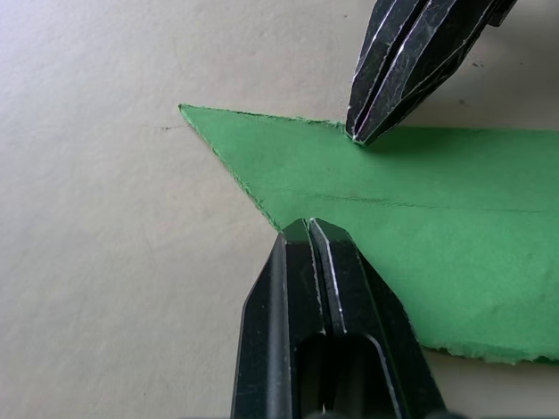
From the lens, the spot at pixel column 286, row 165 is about 0.11 m away.
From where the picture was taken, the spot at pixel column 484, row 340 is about 0.09 m away.
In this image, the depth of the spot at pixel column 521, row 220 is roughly 0.10 m.
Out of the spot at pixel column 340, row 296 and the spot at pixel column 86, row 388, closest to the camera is the spot at pixel column 340, row 296.
